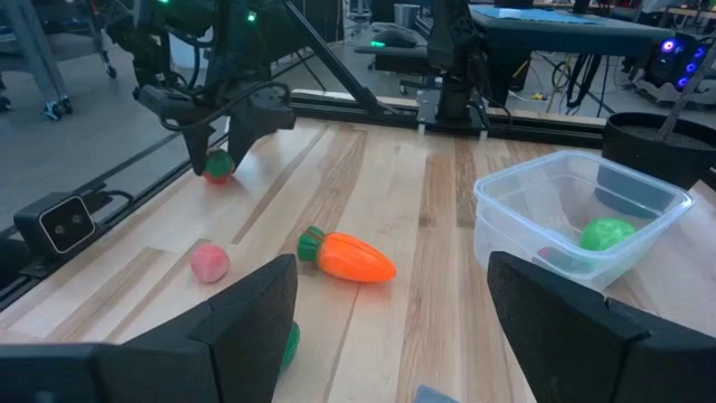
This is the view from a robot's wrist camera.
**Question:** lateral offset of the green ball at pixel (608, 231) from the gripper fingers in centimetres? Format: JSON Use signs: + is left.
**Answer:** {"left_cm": -21.9}

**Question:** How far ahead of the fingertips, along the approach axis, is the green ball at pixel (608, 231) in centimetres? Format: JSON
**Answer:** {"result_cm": 20.9}

